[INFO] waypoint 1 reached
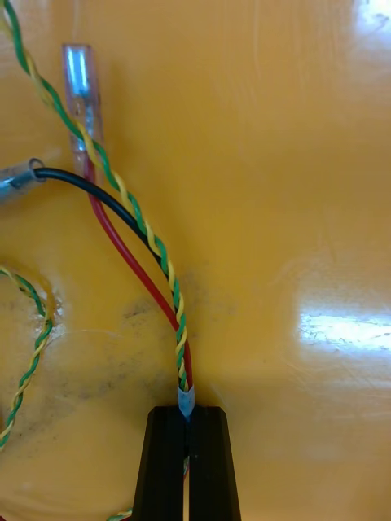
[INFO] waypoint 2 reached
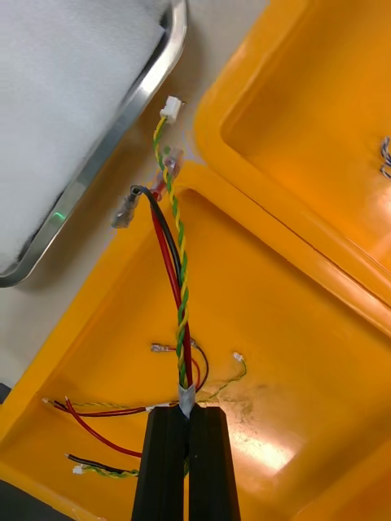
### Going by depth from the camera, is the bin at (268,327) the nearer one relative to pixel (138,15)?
No.

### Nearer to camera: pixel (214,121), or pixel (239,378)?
Pixel (214,121).

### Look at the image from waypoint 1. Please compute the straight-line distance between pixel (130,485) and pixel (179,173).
0.114 m.

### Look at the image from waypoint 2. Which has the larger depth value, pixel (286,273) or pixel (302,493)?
Pixel (302,493).

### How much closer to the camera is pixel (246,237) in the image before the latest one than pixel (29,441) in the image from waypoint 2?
0.211 m.

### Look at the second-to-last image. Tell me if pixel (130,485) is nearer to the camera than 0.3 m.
Yes.

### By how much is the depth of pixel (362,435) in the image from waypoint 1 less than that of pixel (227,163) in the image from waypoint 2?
0.074 m.

